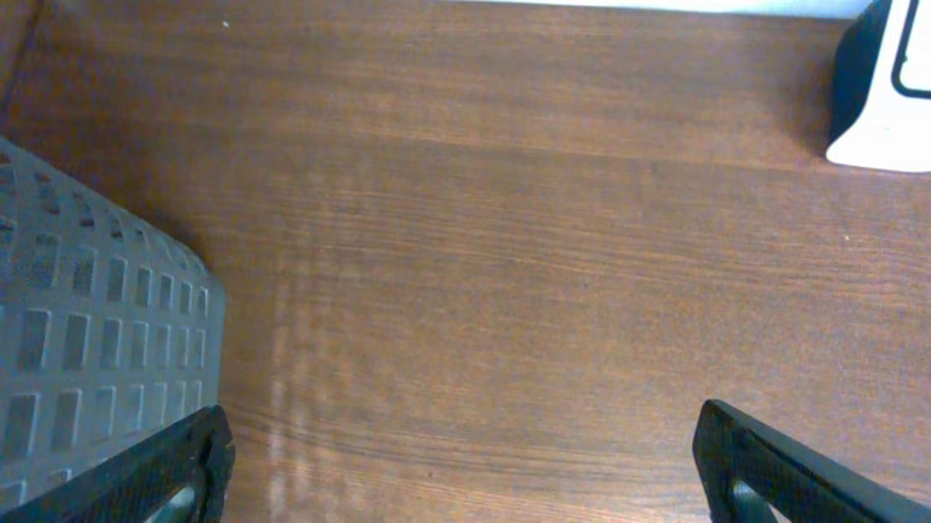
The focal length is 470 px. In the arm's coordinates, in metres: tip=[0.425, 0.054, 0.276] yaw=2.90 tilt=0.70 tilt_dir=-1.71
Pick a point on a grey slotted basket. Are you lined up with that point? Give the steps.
Grey slotted basket: at (114, 299)
Going straight down, the gripper lands at: (495, 392)
Error right in the picture ≈ -0.209 m
Error up in the picture ≈ 0.049 m
Picture right, in the arm's axes = (cos(yaw), sin(yaw)) = (cos(2.90), sin(2.90)) = (-0.971, 0.239)
Picture up, in the arm's axes = (-sin(yaw), cos(yaw)) = (-0.239, -0.971)
Move = error right × picture right + error up × picture up = -0.209 × (-0.971, 0.239) + 0.049 × (-0.239, -0.971) = (0.191, -0.098) m
New position = tip + move = (0.425, 0.054) + (0.191, -0.098) = (0.616, -0.044) m
Length of the move = √(0.191² + (-0.098)²) = 0.215 m
Lined up (within 0.02 m)? 0.215 ≥ 0.02, so no
